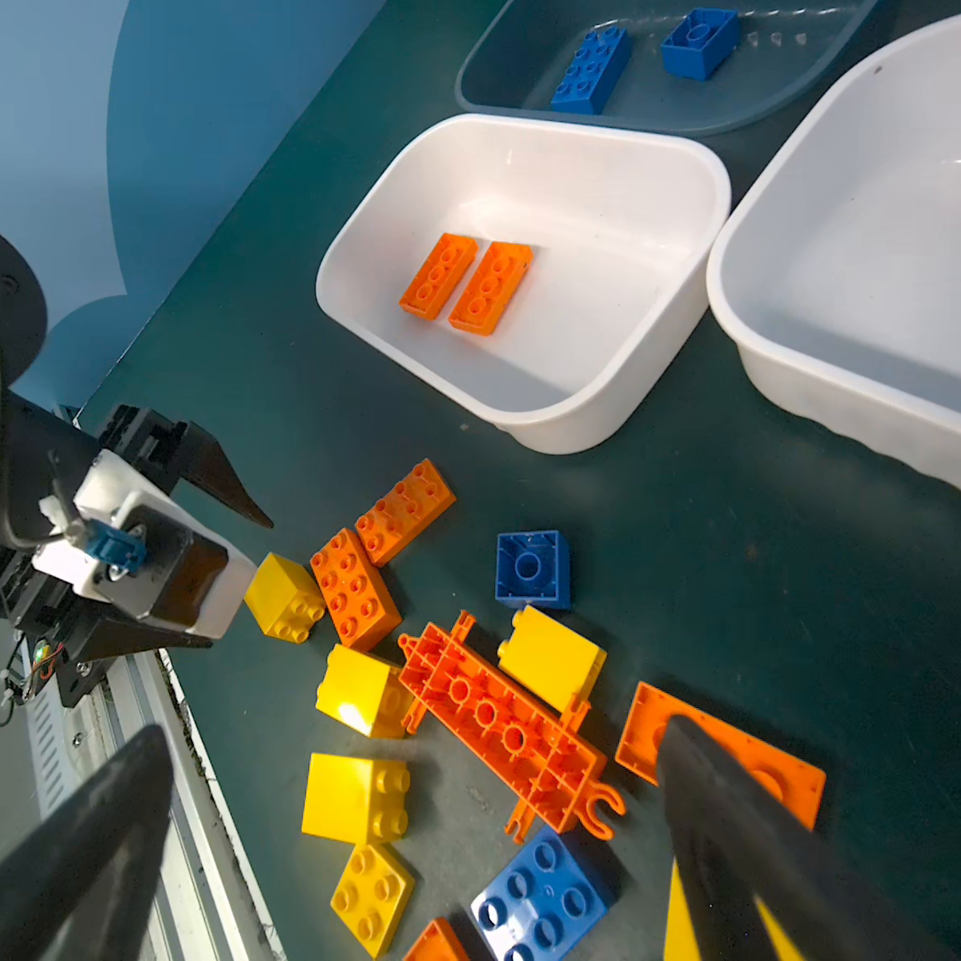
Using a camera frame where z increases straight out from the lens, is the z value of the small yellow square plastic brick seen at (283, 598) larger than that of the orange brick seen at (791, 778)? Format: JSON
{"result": "yes"}
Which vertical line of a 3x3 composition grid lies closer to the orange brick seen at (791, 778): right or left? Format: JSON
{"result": "right"}
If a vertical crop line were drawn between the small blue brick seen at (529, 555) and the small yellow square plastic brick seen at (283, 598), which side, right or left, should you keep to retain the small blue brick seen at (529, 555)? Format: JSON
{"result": "right"}
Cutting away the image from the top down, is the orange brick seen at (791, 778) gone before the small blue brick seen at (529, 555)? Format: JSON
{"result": "no"}
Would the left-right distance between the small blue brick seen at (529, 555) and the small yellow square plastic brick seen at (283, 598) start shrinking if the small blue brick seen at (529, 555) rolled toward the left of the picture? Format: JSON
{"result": "yes"}
